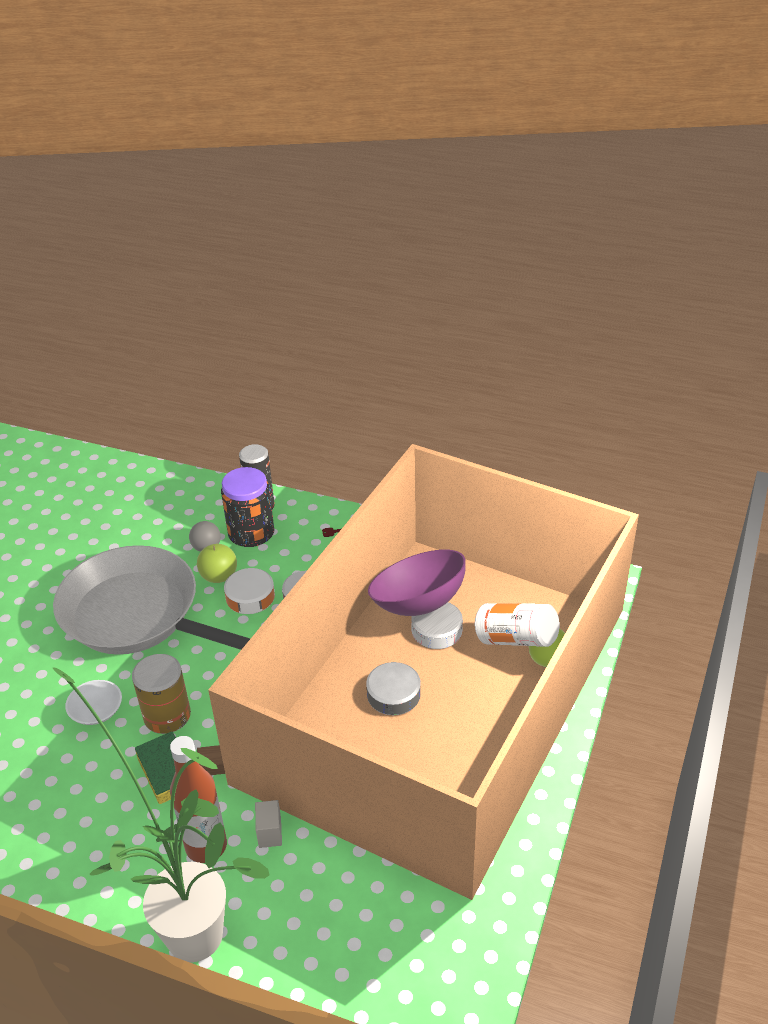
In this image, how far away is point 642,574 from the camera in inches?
111.28

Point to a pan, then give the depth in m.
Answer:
(131, 601), 1.945 m

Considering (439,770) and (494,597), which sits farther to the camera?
(494,597)

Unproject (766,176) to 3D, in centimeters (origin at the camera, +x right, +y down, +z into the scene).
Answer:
(152.6, -133.8, 446.8)

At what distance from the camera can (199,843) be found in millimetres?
1534

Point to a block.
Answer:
(268, 823)

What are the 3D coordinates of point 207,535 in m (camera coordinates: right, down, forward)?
(-0.315, 0.042, 2.001)

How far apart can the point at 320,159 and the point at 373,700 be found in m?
3.46

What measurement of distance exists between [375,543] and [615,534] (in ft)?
1.29

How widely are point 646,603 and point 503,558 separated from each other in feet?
3.02

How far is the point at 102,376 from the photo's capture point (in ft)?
11.64

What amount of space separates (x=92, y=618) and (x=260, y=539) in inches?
12.84

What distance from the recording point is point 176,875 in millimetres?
1385

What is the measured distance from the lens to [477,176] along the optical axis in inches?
178.65

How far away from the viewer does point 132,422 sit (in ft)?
11.03

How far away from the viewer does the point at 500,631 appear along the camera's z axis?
1757 mm

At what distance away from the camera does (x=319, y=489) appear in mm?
3107

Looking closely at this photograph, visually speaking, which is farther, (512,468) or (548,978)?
(512,468)

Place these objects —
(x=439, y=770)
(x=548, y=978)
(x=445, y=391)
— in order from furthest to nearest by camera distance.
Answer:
(x=445, y=391)
(x=548, y=978)
(x=439, y=770)
